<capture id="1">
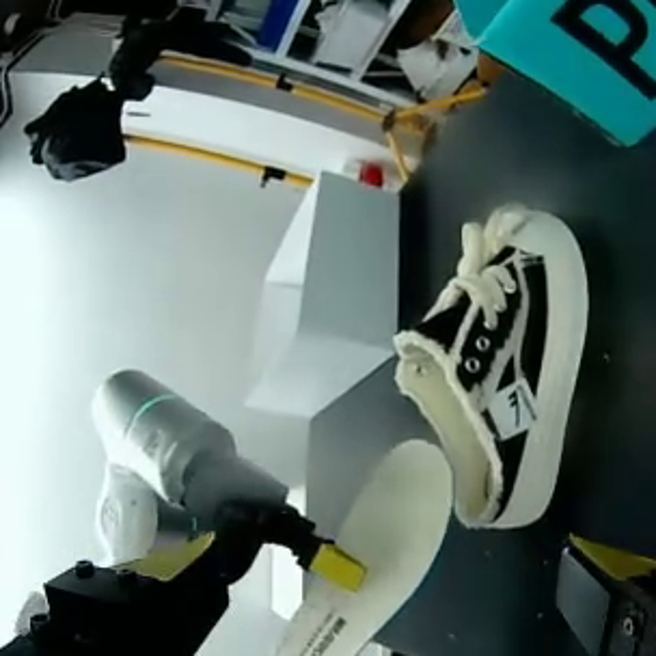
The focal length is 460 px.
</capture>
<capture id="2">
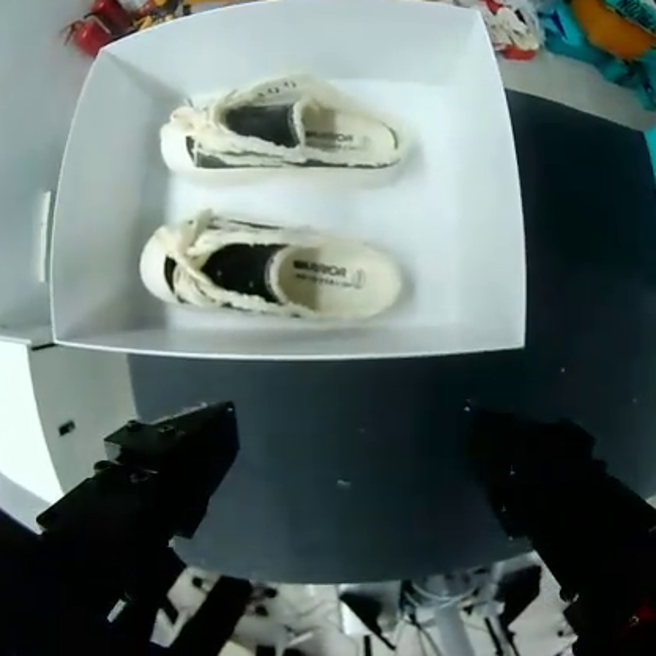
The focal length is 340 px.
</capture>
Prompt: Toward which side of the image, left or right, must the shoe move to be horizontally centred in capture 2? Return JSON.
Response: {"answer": "right"}

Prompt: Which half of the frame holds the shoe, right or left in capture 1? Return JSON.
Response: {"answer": "right"}

